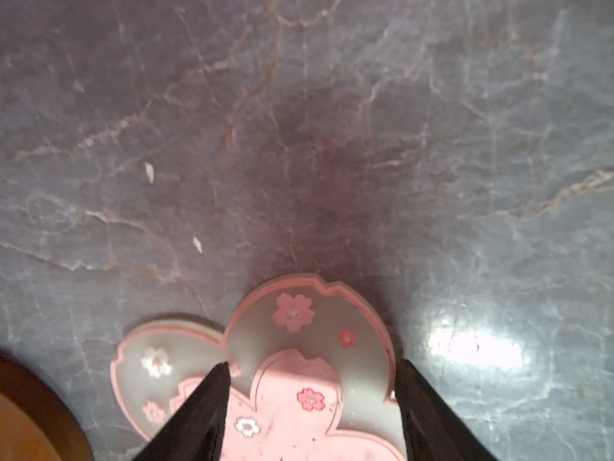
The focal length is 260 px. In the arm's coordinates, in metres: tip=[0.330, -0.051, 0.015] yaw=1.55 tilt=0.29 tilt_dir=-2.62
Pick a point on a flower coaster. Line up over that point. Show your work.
Flower coaster: pixel (305, 346)
Going straight down, the gripper lands at: (310, 373)
Gap right in the image ≈ -0.002 m
Gap up in the image ≈ 0.009 m
Image right, in the arm's axes = (cos(yaw), sin(yaw)) = (cos(1.55), sin(1.55)) = (0.021, 1.000)
Image up, in the arm's axes = (-sin(yaw), cos(yaw)) = (-1.000, 0.021)
Move = gap right × image right + gap up × image up = -0.002 × (0.021, 1.000) + 0.009 × (-1.000, 0.021) = (-0.009, -0.002) m
Target = tip + move = (0.330, -0.051) + (-0.009, -0.002) = (0.321, -0.053) m
Distance to move = √((-0.009)² + (-0.002)²) = 0.009 m
Already lined up (within 0.02 m)? 0.009 < 0.02, so yes
